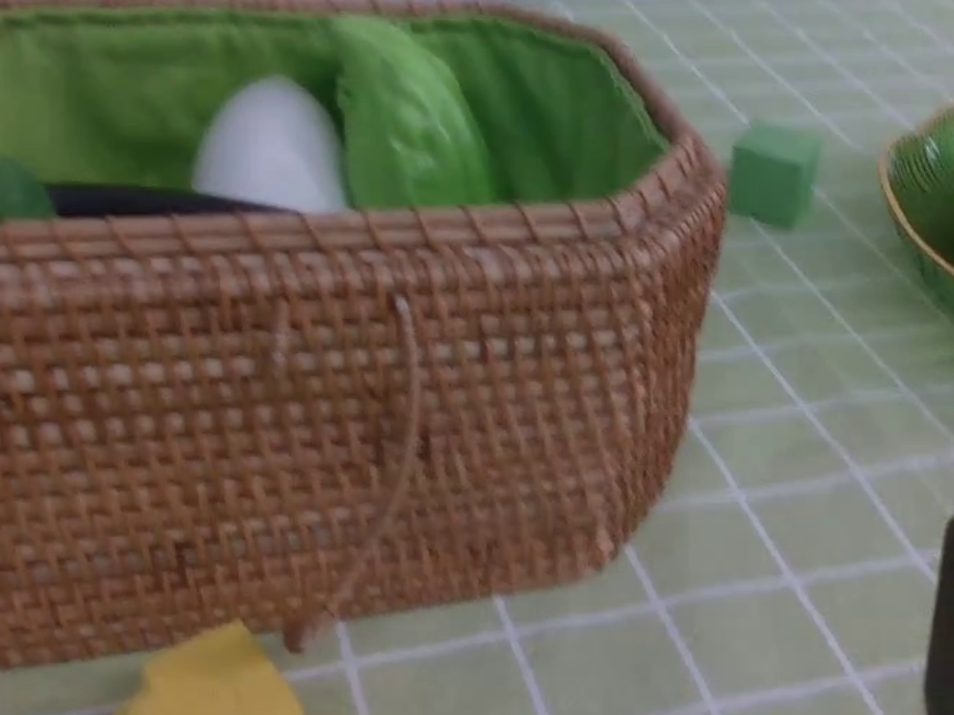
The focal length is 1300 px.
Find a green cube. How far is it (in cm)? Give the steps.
Pixel: (777, 151)
Edges: (763, 221), (781, 126)
Size in the image = sqrt((781 - 763)^2 + (221 - 126)^2) = 97 px
Real size ≈ 4.6 cm
Depth = focal length * real size / size in the image = 1300 * 4.6 / 97 = 61.6 cm
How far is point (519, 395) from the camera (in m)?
0.352
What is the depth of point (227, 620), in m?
0.359
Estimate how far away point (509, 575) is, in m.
0.386
